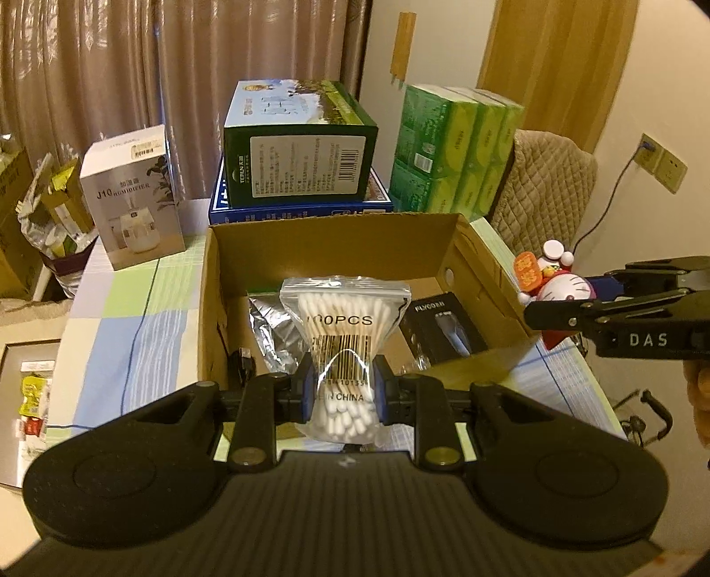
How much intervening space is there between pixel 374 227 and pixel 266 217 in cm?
16.1

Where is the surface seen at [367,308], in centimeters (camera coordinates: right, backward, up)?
(1.0, -16.5, -1.3)

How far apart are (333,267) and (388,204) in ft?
0.456

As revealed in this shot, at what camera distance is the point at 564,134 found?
678 millimetres

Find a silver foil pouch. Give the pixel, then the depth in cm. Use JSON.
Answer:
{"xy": [266, 329], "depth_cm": 38.3}

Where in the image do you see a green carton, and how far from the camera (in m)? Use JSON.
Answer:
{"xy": [302, 142], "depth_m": 0.394}

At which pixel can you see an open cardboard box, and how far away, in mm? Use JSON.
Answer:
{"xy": [462, 249], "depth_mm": 432}

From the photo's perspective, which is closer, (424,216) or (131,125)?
(424,216)

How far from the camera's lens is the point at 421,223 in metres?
0.428

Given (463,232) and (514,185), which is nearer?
(463,232)

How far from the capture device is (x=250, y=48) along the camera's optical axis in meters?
1.060

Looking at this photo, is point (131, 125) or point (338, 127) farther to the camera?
point (131, 125)

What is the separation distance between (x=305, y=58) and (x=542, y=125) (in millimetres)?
949

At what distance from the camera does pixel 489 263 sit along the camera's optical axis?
380 mm

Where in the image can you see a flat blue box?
[302, 211]

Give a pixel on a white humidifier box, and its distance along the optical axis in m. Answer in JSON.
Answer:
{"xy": [133, 195], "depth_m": 0.385}

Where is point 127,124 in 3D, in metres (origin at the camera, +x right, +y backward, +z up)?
(-0.957, -1.089, 0.688)

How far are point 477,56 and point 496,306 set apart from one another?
534 millimetres

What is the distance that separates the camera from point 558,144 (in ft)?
2.147

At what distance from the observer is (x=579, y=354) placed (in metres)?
0.442

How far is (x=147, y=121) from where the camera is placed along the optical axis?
1.098 m

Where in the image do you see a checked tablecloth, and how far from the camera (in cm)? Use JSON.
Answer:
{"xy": [133, 311], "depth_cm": 40.4}

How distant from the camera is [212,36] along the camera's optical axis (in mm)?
938
